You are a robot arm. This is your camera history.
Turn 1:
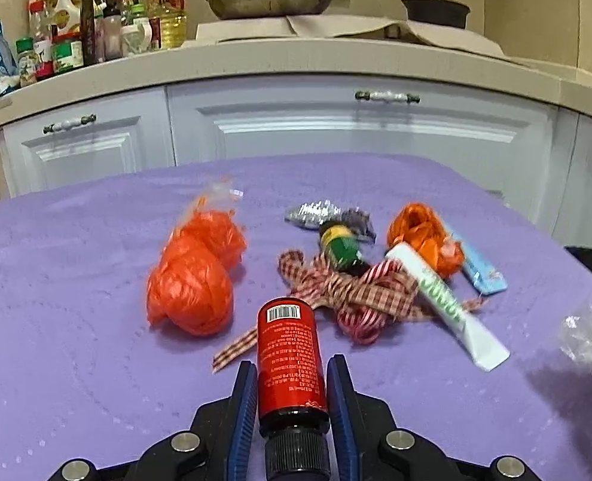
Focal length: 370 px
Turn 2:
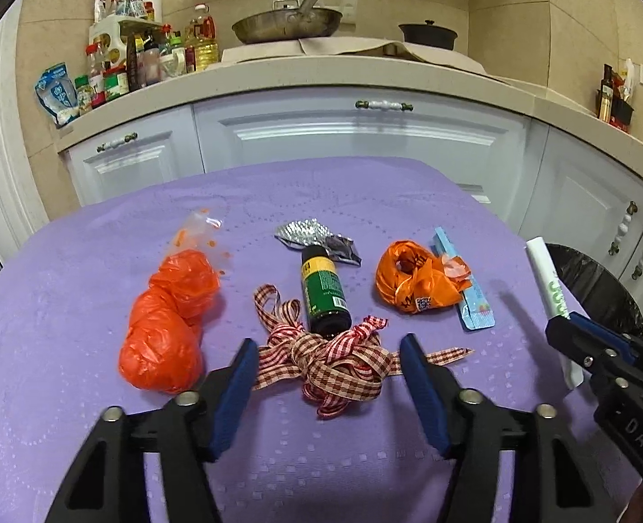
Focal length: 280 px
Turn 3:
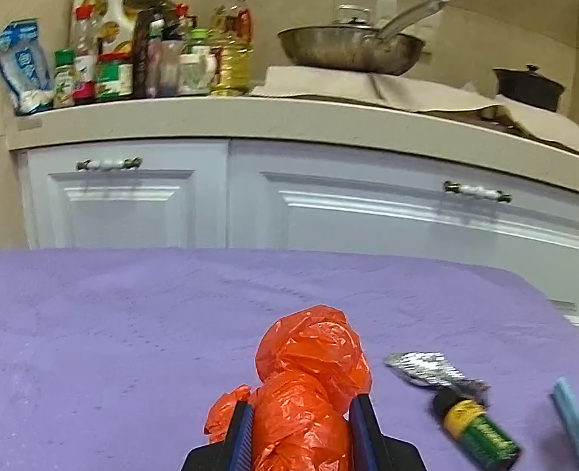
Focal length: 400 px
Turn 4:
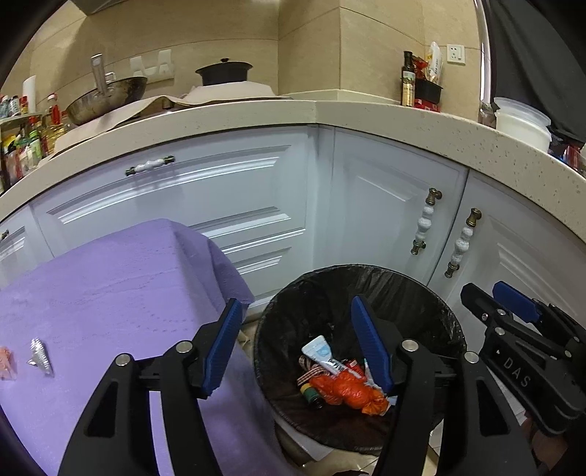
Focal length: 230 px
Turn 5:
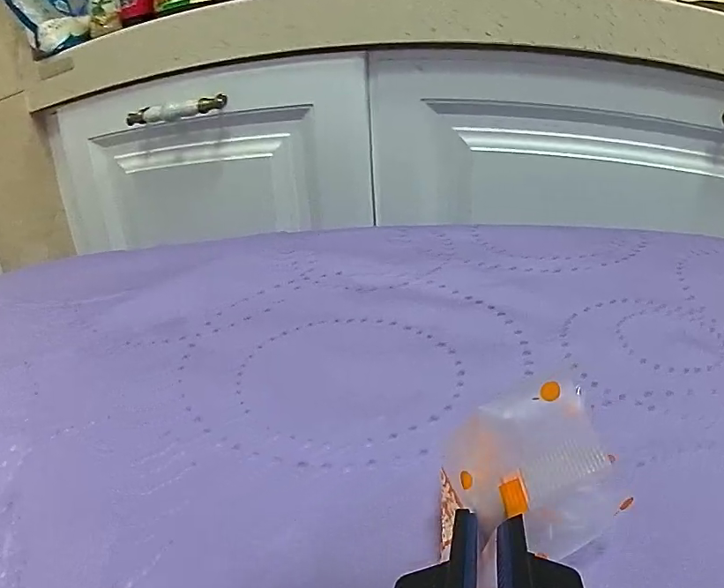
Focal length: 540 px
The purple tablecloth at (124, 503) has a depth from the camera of 18.1 cm.
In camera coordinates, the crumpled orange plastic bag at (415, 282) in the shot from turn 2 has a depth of 15.4 cm.
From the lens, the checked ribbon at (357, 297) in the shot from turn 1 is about 17.8 cm away.
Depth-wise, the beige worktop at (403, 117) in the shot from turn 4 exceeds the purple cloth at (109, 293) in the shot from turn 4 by 9.1 cm.
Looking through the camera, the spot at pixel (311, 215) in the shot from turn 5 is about 56.4 cm away.
